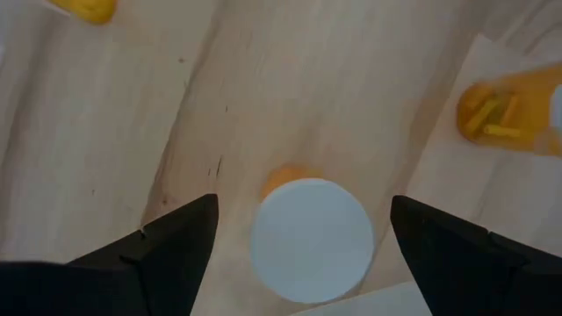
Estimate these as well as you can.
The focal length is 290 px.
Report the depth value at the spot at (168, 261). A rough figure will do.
It's about 3 inches away.
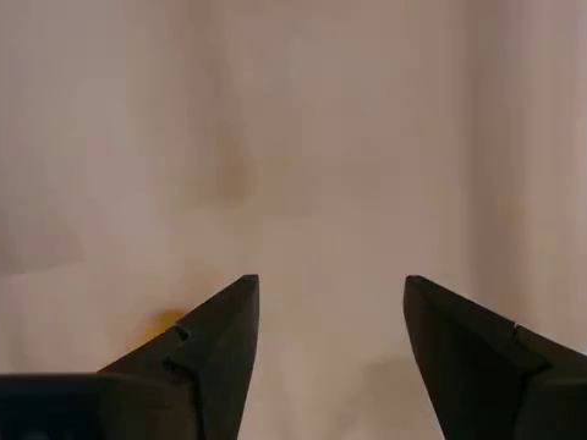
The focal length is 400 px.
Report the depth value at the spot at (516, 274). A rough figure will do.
It's about 8 inches away.
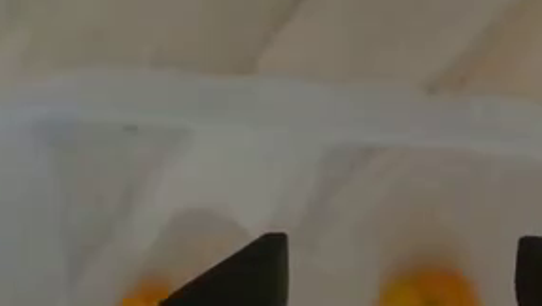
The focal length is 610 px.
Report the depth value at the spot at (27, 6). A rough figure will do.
It's about 8 inches away.
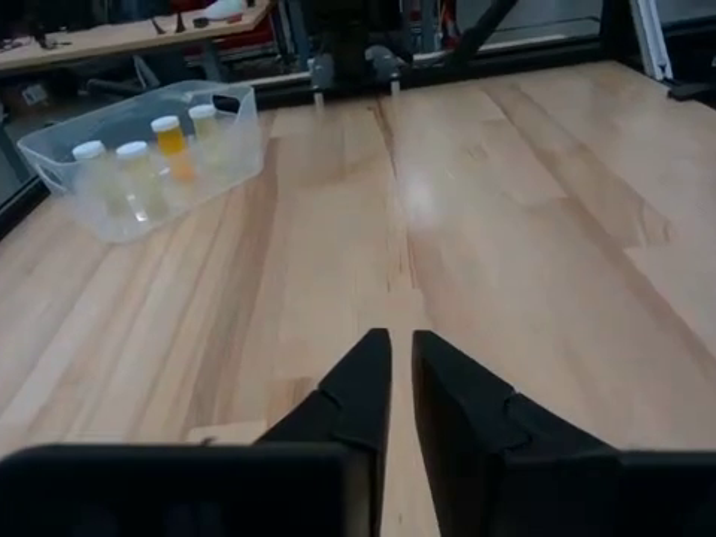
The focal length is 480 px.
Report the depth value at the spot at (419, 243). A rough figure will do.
It's about 15 inches away.
